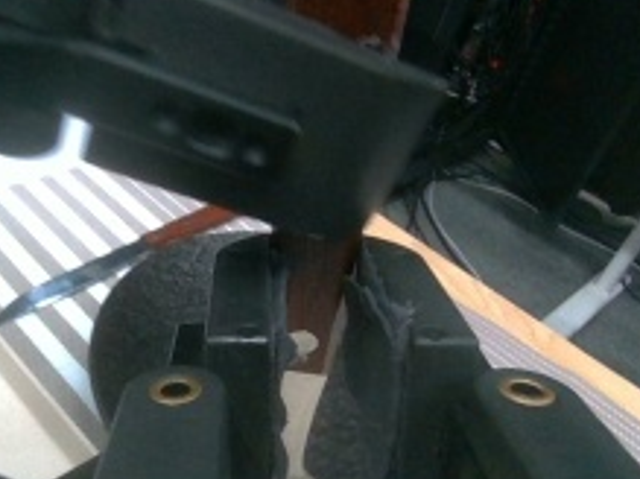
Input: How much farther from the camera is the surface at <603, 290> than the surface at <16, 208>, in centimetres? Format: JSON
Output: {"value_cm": 128.2}
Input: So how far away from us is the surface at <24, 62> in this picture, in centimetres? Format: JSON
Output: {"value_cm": 5.9}
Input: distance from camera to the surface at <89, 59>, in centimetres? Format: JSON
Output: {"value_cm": 6.3}
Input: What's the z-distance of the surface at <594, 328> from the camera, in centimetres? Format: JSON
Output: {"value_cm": 160.7}
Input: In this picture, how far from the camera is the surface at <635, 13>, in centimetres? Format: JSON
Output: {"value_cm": 153.4}
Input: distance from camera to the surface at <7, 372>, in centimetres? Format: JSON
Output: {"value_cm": 28.4}
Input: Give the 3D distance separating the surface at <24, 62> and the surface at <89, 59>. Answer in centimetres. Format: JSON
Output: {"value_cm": 0.6}
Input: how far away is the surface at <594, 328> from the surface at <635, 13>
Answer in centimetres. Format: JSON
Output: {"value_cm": 73.4}
